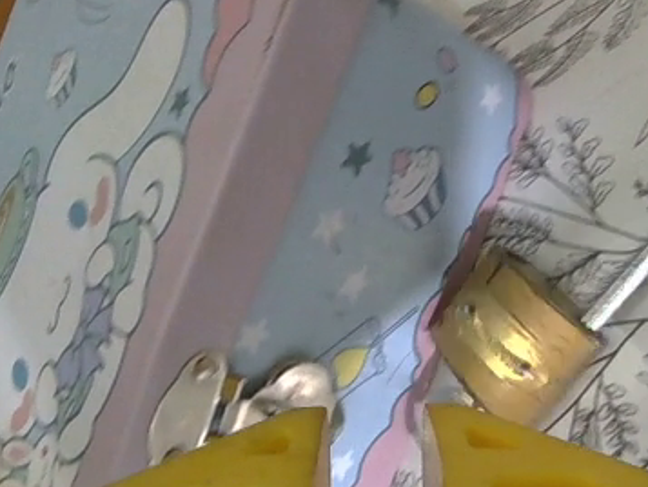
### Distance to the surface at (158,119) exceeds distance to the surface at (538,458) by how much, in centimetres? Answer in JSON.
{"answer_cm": 5.3}

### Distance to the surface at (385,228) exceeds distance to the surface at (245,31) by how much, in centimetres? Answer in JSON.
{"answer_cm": 2.0}

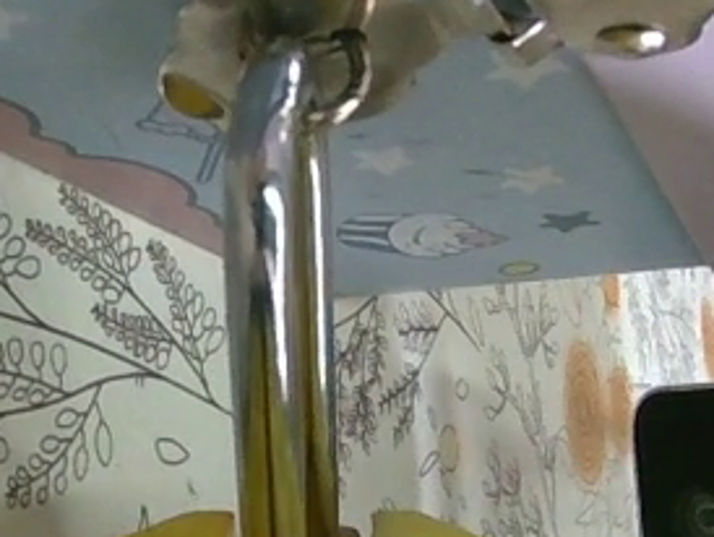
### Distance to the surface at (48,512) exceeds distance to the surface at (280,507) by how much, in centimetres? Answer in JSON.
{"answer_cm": 3.4}

